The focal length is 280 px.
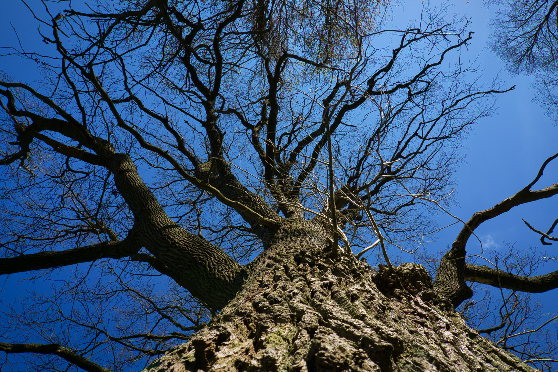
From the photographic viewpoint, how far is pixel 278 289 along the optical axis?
1731mm

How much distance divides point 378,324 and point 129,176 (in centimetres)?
380

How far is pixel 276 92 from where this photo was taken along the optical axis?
14.1ft

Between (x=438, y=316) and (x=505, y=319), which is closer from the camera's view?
(x=438, y=316)

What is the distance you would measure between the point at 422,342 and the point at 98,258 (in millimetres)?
3758

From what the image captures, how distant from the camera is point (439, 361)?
1208 millimetres

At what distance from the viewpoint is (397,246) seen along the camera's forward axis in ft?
7.82

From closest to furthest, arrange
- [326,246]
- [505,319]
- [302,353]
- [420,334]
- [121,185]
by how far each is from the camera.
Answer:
[302,353] → [420,334] → [326,246] → [505,319] → [121,185]

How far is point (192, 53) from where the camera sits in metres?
4.08

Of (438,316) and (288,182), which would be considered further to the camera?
(288,182)

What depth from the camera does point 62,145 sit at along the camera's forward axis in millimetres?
3730

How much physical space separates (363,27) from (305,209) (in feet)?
7.03

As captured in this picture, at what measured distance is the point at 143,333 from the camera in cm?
400

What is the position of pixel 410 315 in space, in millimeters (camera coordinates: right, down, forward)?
(807, 796, 1689)

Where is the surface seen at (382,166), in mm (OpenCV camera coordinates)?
(781, -150, 2084)

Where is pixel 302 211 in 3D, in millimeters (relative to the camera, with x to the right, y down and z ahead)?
(353, 384, 4117)

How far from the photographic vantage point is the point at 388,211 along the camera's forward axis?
17.6 ft

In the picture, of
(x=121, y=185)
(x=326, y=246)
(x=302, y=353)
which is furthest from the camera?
(x=121, y=185)

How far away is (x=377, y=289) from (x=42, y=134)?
14.0 feet

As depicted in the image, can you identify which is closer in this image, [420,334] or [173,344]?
[420,334]

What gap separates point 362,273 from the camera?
6.85ft

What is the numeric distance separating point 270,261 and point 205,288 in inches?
36.1

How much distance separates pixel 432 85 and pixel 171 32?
425 cm
